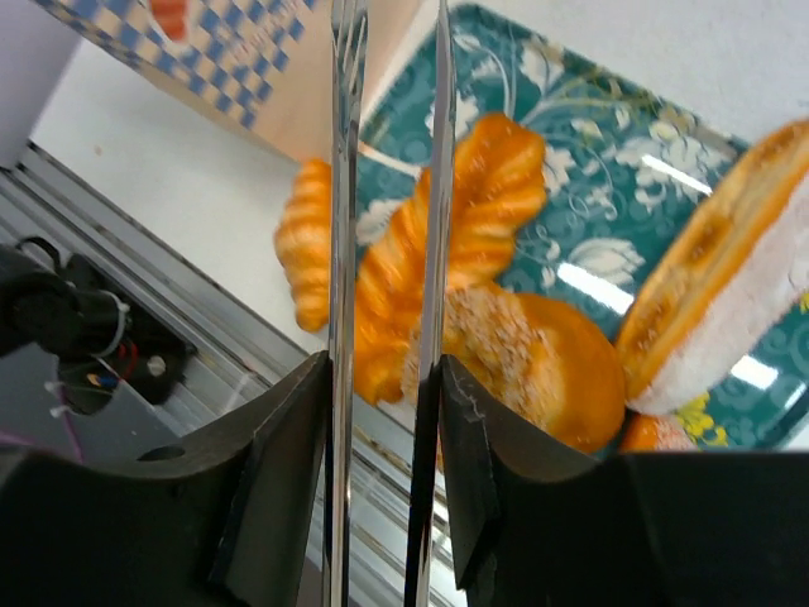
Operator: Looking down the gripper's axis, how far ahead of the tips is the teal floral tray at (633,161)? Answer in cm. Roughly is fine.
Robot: 23 cm.
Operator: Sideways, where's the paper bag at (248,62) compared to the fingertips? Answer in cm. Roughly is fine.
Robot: Left by 10 cm.
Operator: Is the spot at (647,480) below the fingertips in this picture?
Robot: Yes.
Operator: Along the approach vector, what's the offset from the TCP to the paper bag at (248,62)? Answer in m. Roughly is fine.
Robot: 0.25 m.
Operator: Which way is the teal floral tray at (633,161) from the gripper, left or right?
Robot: Right.
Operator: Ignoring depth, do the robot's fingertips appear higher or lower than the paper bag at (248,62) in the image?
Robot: Lower.
